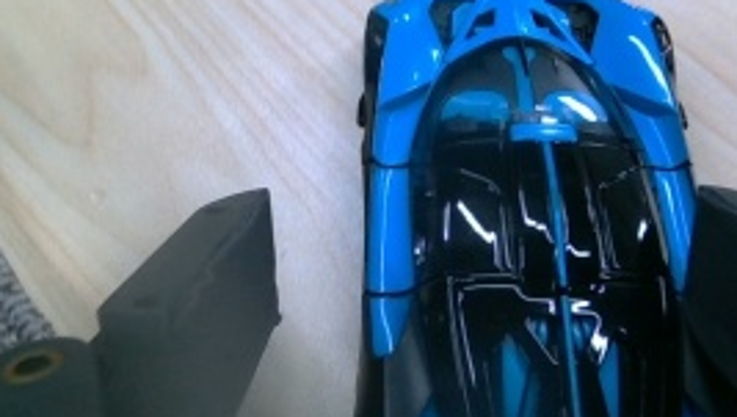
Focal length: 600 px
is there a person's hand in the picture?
no, there isn't

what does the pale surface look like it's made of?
light-colored wood

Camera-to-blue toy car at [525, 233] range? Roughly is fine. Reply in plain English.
Around 9 centimeters.

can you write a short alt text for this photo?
a blue and black toy car sits on a pale surface between dark gripper fingers.

